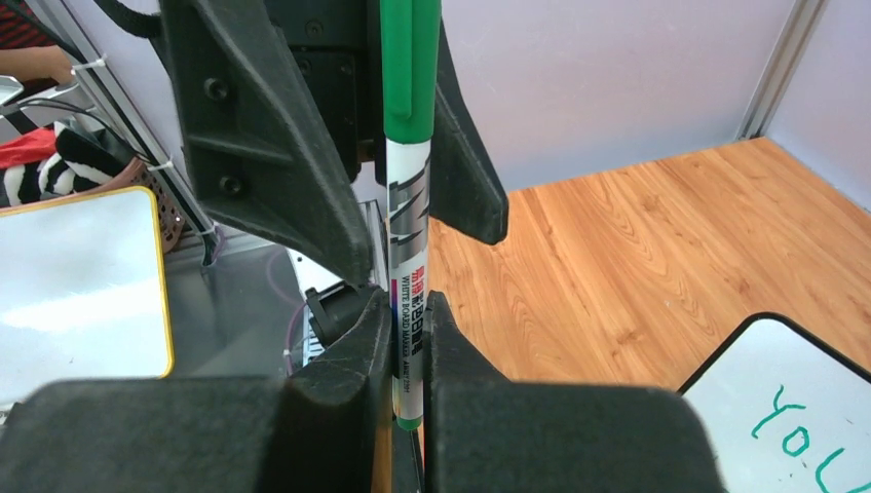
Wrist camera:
**If the hand keeps moving straight where it points, how far until the fingertips are level with the board at pixel (x=775, y=392)? Answer in a sentence.**
It's 5.2 centimeters.

**In this wrist-cam shot, is the board at pixel (x=775, y=392) on the left or the right side of the fingers? Tell me briefly.**
Looks like right.

**distance from fingertips to the marker? Answer in a sentence.**
It measures 8.7 centimeters.

